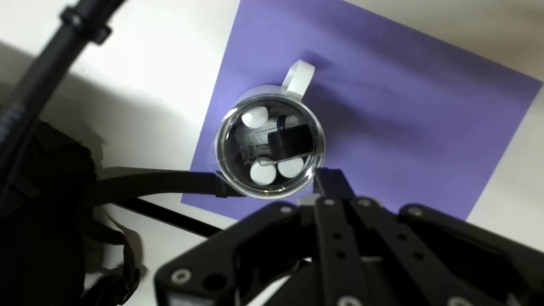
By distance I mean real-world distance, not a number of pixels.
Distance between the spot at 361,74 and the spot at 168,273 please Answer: Just about 11.4 in.
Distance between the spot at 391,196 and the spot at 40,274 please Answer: Just about 14.3 in.
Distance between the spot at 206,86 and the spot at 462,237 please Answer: Just about 10.9 in.
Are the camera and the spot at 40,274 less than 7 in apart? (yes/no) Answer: no
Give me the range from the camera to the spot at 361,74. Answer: Somewhere near 12.7 in.
